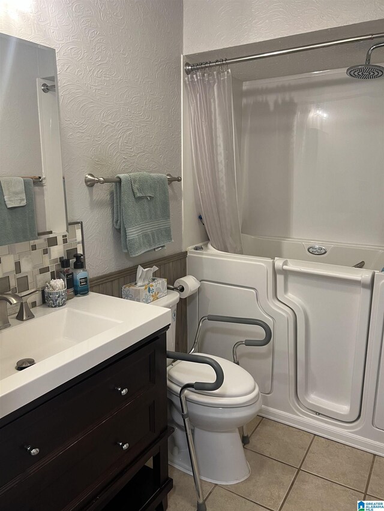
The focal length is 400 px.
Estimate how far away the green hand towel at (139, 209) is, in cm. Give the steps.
Edge pixels: (138, 172), (138, 256)
Actual size ≈ 40.2 cm
Apparent size = 256 − 172 = 84 px
Distance from the camera = focal length × actual size ÷ apparent size = 400 × 40.2 ÷ 84 = 191.4 cm
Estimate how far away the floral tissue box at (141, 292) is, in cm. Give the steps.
Edge pixels: (121, 297), (167, 286)
Actual size ≈ 22.3 cm
Apparent size = √((167 − 121)² + (297 − 286)²) = 47 px
Distance from the camera = focal length × actual size ÷ apparent size = 400 × 22.3 ÷ 47 = 189.8 cm
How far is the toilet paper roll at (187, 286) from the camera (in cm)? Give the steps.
Edge pixels: (179, 293), (200, 282)
Actual size ≈ 12.9 cm
Apparent size = √((200 − 179)² + (293 − 282)²) = 24 px
Distance from the camera = focal length × actual size ÷ apparent size = 400 × 12.9 ÷ 24 = 215.0 cm
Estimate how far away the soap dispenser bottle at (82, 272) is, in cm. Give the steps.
Edge pixels: (79, 253), (81, 296)
Actual size ≈ 17.7 cm
Apparent size = √((81 − 79)² + (296 − 253)²) = 43 px
Distance from the camera = focal length × actual size ÷ apparent size = 400 × 17.7 ÷ 43 = 164.7 cm
